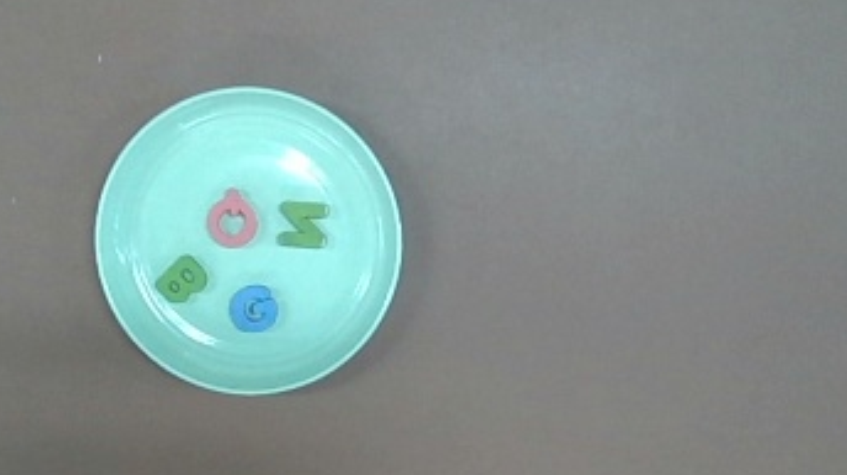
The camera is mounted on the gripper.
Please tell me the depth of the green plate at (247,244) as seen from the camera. Around 63.6 cm.
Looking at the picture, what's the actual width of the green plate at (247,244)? Around 19.7 cm.
